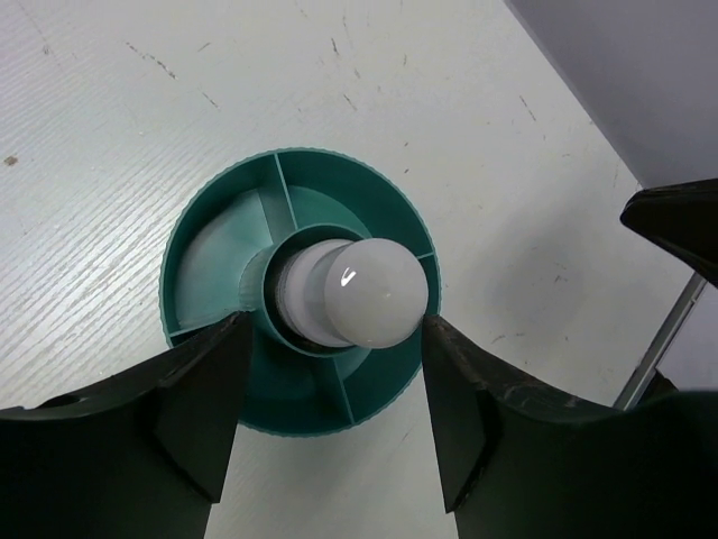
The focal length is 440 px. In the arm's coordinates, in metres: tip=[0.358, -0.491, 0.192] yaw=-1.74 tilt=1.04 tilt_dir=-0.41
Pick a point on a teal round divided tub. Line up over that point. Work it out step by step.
Teal round divided tub: at (283, 201)
Going straight down, the gripper lands at: (334, 323)
Gap right in the picture ≈ -0.001 m
Gap up in the picture ≈ 0.063 m
Picture right, in the arm's axes = (cos(yaw), sin(yaw)) = (cos(-1.74), sin(-1.74)) = (-0.168, -0.986)
Picture up, in the arm's axes = (-sin(yaw), cos(yaw)) = (0.986, -0.168)
Move = gap right × picture right + gap up × picture up = -0.001 × (-0.168, -0.986) + 0.063 × (0.986, -0.168) = (0.062, -0.010) m
Goal = tip + move = (0.358, -0.491) + (0.062, -0.010) = (0.420, -0.501) m
Length of the move = √(0.062² + (-0.010)²) = 0.063 m
Lined up before the move (within 0.02 m)? 0.063 ≥ 0.02, so no
